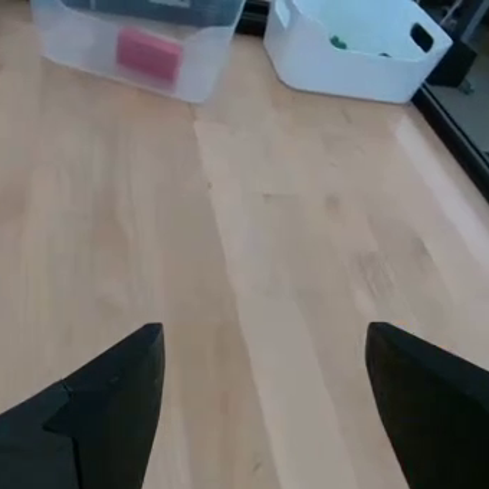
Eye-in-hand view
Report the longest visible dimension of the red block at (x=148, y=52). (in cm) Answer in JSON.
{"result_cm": 5.8}
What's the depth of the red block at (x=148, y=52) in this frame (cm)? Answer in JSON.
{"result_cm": 41.9}
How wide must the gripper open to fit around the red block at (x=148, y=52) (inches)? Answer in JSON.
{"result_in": 1.3}
